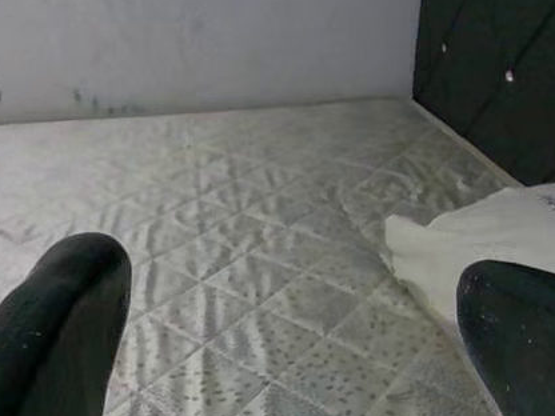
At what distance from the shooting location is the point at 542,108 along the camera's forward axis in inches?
35.42

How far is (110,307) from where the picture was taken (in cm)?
9.1

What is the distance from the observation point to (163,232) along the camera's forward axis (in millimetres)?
846

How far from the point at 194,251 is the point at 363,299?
0.856 feet

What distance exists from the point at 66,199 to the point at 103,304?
0.926 m

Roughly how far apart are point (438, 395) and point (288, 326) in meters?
0.189

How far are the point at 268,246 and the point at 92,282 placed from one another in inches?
28.64

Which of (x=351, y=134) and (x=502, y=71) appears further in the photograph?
(x=351, y=134)

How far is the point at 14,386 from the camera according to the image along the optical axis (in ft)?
0.196

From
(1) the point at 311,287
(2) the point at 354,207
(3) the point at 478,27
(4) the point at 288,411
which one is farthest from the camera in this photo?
(3) the point at 478,27

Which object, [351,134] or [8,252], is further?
[351,134]

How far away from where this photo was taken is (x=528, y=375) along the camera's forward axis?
3.14 inches

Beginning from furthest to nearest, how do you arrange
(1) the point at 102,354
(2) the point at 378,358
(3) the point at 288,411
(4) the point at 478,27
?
(4) the point at 478,27 > (2) the point at 378,358 > (3) the point at 288,411 > (1) the point at 102,354

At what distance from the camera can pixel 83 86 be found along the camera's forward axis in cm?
130.4

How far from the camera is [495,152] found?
103.8 centimetres

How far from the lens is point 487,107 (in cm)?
105.4

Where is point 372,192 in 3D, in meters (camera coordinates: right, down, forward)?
(0.167, -0.026, 0.956)

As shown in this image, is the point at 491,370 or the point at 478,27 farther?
the point at 478,27

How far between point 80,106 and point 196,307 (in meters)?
0.834

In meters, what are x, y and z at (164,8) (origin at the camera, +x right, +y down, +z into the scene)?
(-0.259, -0.456, 1.253)

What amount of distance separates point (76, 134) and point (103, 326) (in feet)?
4.044

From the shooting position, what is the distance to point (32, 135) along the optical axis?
1.232 m

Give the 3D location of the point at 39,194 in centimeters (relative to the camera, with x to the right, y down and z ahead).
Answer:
(-43.3, -2.5, 96.8)
